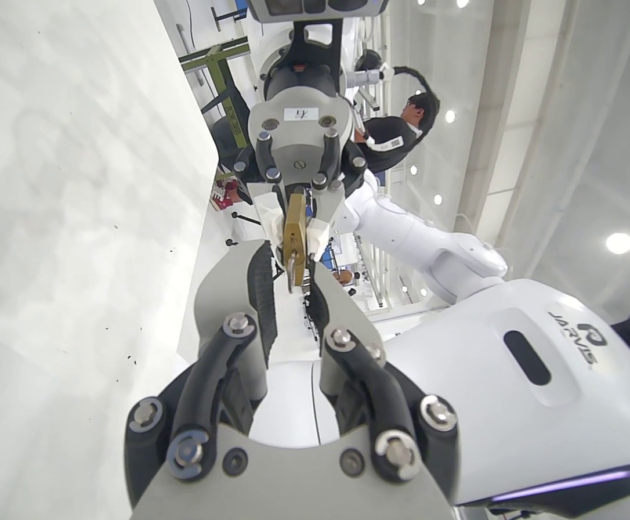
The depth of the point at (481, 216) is 4235 mm.
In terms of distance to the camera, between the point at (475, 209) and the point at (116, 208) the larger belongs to the point at (475, 209).
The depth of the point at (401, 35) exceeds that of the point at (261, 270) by 4372 mm.
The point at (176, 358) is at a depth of 308 mm.
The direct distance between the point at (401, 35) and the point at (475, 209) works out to 3066 mm.
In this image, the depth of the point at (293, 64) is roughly 207 mm.
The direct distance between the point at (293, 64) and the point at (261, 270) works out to 177 mm.
